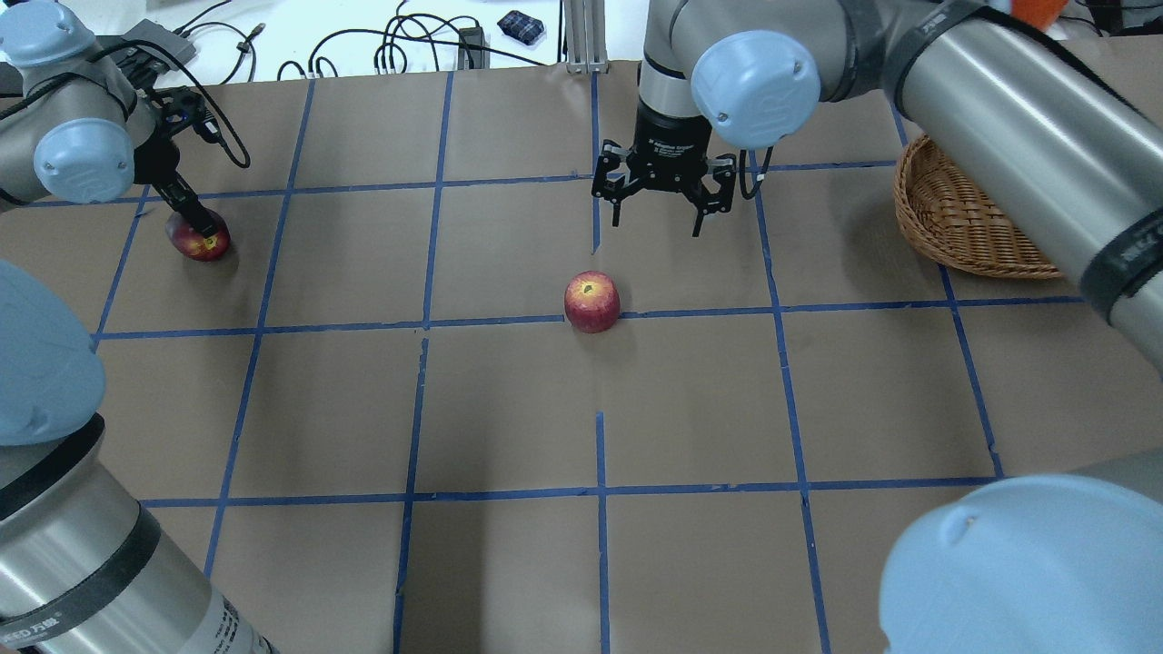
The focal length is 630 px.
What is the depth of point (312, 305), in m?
0.913
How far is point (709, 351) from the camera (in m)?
0.856
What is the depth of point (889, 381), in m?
0.828
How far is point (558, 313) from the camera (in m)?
0.890
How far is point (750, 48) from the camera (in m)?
0.411
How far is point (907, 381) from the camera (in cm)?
82.6
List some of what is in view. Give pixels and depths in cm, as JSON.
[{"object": "dark blue checkered pouch", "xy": [523, 28], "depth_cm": 121.1}, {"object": "black cables on desk", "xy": [413, 43], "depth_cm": 122.9}, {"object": "aluminium frame post", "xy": [584, 19], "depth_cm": 97.3}]
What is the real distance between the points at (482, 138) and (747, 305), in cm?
50.4
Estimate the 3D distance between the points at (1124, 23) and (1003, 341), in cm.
70.3
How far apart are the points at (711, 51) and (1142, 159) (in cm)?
24.5
